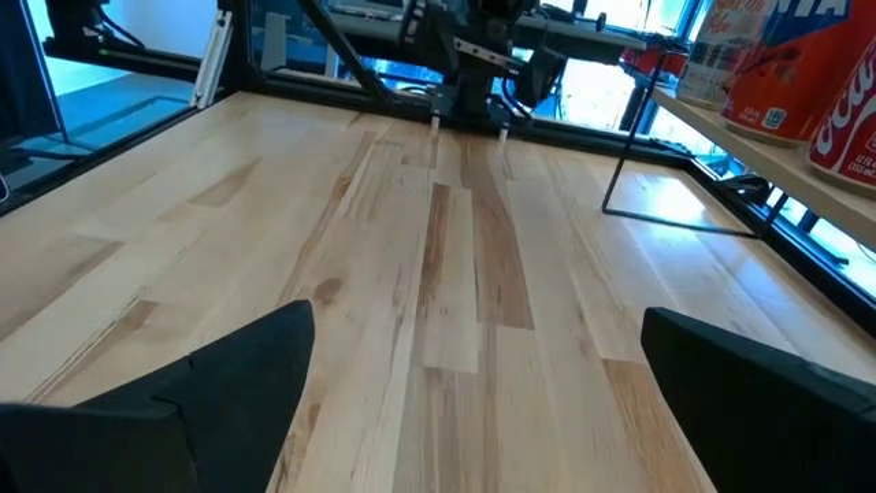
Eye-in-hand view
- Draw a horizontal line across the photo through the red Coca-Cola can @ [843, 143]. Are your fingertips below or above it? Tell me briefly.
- In the photo, the fingertips are below the red Coca-Cola can @ [843, 143].
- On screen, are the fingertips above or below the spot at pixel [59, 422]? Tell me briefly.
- The fingertips appear above the spot at pixel [59, 422] in the 2D image.
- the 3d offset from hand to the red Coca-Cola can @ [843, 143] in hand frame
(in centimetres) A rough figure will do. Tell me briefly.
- I'd say 20 cm to the right, 2 cm up and 15 cm forward.
